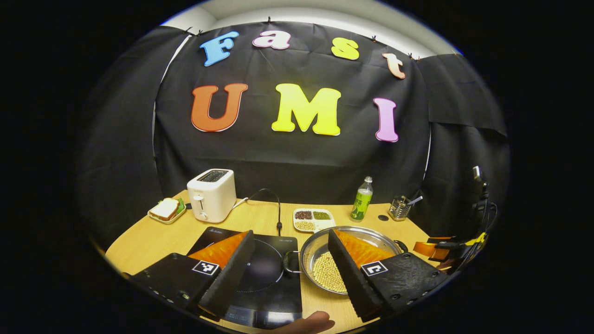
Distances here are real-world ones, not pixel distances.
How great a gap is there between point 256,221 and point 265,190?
0.243m

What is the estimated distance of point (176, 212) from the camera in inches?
15.27

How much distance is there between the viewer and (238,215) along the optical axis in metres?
0.512

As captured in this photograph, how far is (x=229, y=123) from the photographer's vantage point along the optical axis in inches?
25.25

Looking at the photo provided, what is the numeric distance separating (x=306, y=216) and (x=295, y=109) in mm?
549

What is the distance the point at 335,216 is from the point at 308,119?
515mm

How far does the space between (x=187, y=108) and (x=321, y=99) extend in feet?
2.330

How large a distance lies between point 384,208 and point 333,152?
40.3 centimetres

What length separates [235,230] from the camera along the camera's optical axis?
16.28 inches

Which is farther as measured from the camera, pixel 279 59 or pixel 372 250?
pixel 279 59

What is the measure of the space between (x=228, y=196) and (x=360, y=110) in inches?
30.49

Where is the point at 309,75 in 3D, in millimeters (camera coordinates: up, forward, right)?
(548, 617, 73)

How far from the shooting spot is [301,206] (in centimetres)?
62.6

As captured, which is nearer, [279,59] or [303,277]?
[303,277]

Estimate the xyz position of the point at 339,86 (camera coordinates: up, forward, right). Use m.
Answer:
(0.495, 0.643, 0.234)

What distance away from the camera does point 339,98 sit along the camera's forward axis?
2.166 ft

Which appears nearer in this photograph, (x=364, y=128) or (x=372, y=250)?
(x=372, y=250)

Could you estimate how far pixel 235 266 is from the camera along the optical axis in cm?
8.0

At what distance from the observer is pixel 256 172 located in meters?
0.702

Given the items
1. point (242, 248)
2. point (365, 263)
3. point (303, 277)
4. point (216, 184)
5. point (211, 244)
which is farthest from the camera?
point (216, 184)

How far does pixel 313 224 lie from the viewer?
46.5cm

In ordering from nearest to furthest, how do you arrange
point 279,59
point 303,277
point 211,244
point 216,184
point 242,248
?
point 242,248, point 303,277, point 211,244, point 216,184, point 279,59

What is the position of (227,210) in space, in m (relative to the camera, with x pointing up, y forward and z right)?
(-0.174, 0.491, -0.250)
